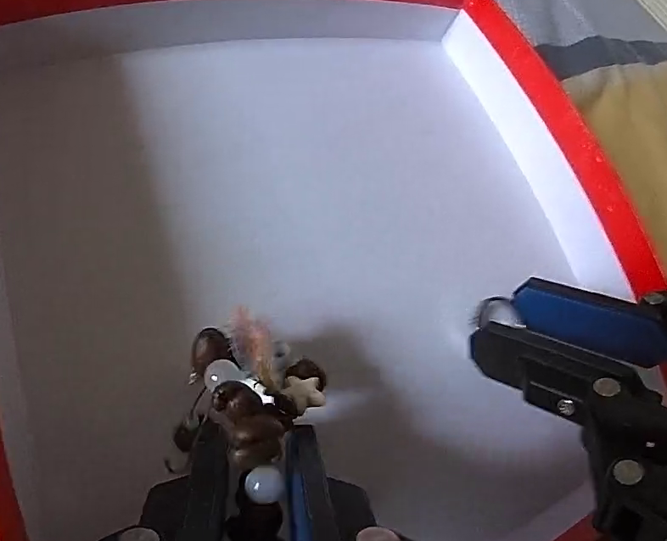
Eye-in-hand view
Query: depth of pixel <228, 234>
[cm] Leave out the unit.
Result: 15.2
Query: How far into the scene is the red-rimmed box at <568, 127>, counting from the camera? [cm] Leave out the unit.
Result: 18.5
Query: What is the Euclidean distance between pixel <422, 259> and the red-rimmed box at <568, 127>? [cm] Leave out the unit.
Result: 8.3
